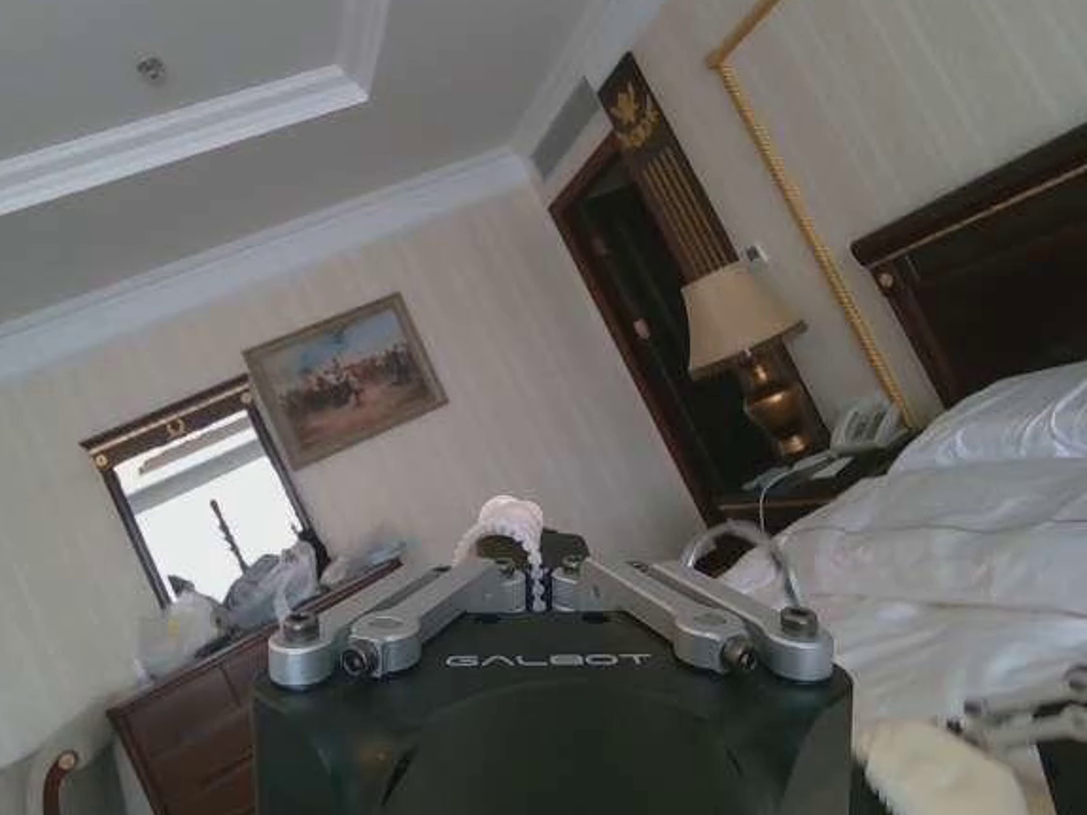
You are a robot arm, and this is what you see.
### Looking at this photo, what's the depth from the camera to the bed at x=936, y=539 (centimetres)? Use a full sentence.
The bed at x=936, y=539 has a depth from the camera of 128.2 cm.

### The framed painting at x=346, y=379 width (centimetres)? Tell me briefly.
The width of the framed painting at x=346, y=379 is 82.2 cm.

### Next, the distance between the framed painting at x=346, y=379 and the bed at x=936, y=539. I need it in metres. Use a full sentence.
The bed at x=936, y=539 lies at a distance from the framed painting at x=346, y=379 of about 2.763 m.

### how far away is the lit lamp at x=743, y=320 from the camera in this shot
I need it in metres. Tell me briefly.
The lit lamp at x=743, y=320 sits 2.570 m from the camera.

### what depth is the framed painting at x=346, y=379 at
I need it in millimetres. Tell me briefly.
The depth of the framed painting at x=346, y=379 is 3616 mm.

